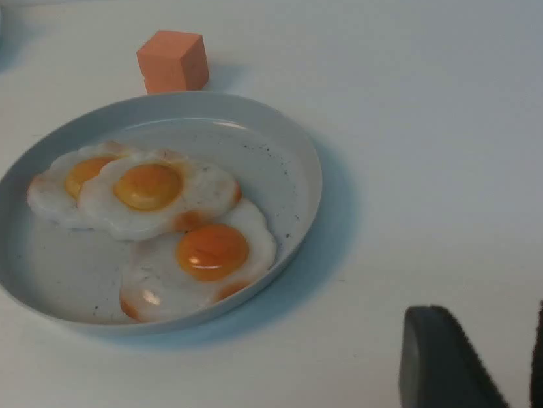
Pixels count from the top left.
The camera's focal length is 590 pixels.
farthest of the point at (538,97) and the point at (299,223):
The point at (538,97).
the eggs at (149,187) camera range:
0.34 m.
Distance (the point at (538,97), the point at (172,128)):
0.24 m.
spatial distance the eggs at (149,187) to the point at (463,62):
0.24 m.
the point at (167,187) vs the point at (525,44) nearer:
The point at (167,187).
range the point at (437,131) to the point at (167,187):
0.17 m.
